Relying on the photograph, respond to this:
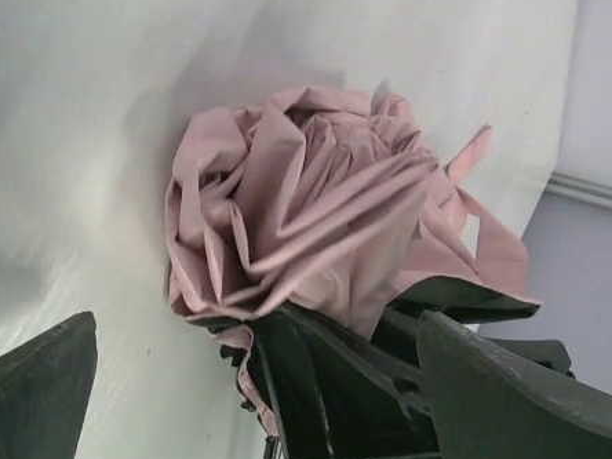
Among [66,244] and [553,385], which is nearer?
[553,385]

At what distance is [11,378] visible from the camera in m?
0.09

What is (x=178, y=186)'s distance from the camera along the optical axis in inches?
7.04

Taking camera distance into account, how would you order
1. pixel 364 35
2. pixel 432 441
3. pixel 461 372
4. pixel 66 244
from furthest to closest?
pixel 364 35, pixel 432 441, pixel 66 244, pixel 461 372

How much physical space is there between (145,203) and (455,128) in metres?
0.29

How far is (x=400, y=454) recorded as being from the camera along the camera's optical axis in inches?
7.41

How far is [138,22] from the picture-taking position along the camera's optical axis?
15.0cm

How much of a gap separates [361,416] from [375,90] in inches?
6.52

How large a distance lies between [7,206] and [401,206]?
0.431 feet

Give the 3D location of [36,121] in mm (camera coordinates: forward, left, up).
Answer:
(133, 69, 28)

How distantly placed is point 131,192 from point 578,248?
2.900 feet

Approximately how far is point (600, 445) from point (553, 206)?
0.95m

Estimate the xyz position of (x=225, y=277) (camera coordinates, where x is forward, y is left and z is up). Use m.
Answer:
(0.185, 0.028, -0.017)

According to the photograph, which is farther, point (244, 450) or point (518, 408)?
point (244, 450)

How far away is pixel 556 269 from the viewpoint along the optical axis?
0.90 metres

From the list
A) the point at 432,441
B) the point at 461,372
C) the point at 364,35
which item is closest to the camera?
the point at 461,372

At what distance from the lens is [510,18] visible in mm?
423

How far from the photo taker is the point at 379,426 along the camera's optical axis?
19.4 cm

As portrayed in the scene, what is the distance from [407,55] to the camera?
299mm

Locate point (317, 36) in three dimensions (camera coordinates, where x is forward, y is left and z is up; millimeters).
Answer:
(225, -4, 79)

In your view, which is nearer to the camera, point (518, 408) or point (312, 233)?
point (518, 408)

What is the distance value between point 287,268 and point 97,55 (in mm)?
91

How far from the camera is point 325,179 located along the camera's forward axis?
0.657 feet
